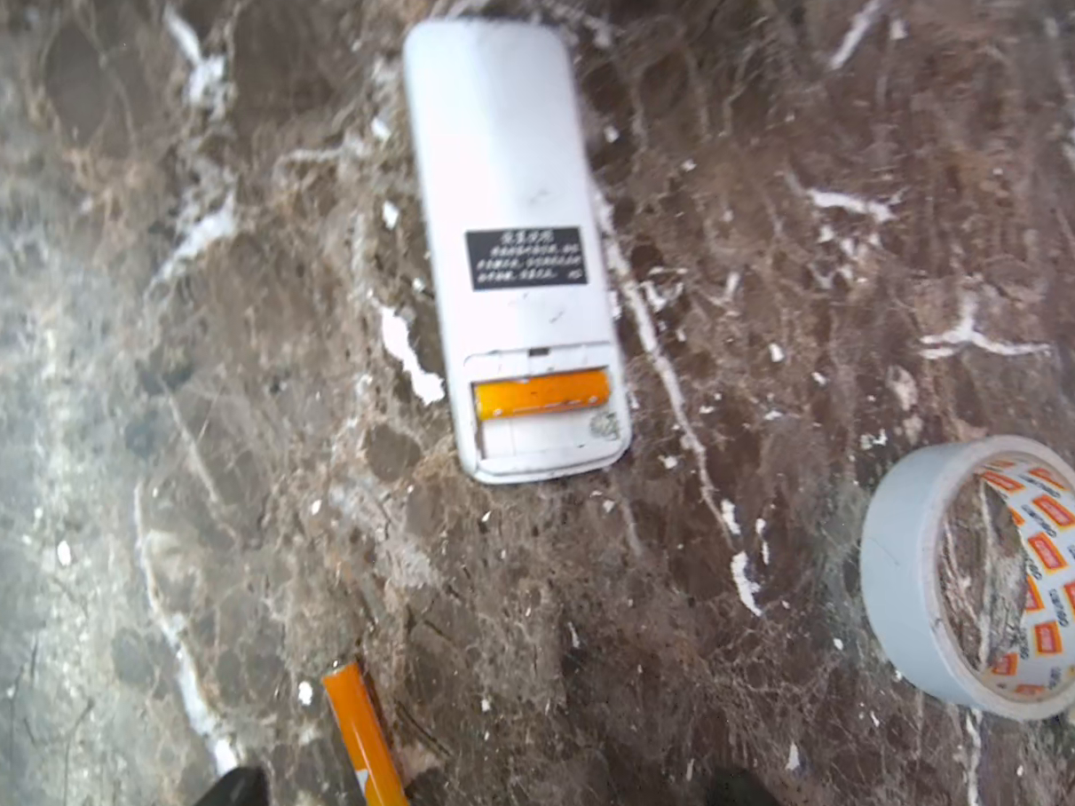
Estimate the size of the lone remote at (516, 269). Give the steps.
Real size ≈ 13.4 cm
Endpoints: (475, 18), (551, 479)
Size in pixels = √((551 - 475)² + (479 - 18)²) = 467 px
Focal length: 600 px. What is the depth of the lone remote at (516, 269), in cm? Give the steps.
Depth = focal length × real size / size in pixels = 600 × 13.4 / 467 = 17.2 cm
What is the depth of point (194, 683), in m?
0.16
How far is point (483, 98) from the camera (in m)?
0.18
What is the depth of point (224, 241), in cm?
17.5
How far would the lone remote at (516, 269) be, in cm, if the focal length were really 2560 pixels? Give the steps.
Depth = focal length × real size / size in pixels = 2560 × 13.4 / 467 = 73.5 cm
